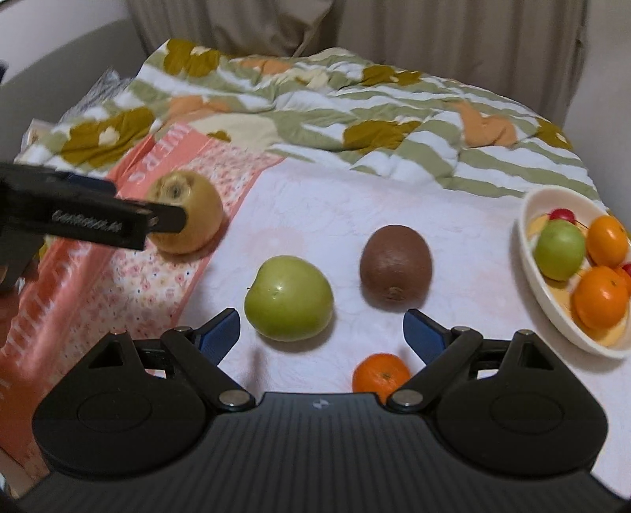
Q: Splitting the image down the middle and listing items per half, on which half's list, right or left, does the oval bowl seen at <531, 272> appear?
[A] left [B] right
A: [B] right
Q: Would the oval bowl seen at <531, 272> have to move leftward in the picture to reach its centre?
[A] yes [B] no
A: [A] yes
